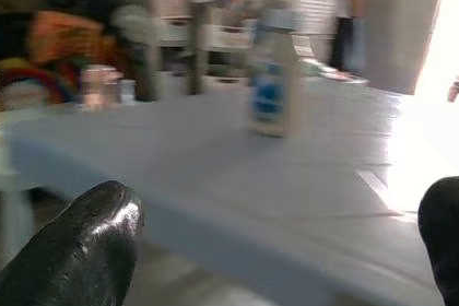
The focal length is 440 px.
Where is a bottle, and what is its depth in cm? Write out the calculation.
Position in the image: (275, 81)
Endpoints: (274, 136), (278, 8)
Span in the image = sqrt((278 - 274)^2 + (136 - 8)^2) = 128 px
True span ≈ 13.8 cm
Depth = focal length * true span / span in the image = 440 * 13.8 / 128 = 47.4 cm
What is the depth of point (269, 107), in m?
0.50
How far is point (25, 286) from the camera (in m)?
0.06
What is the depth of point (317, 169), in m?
0.42
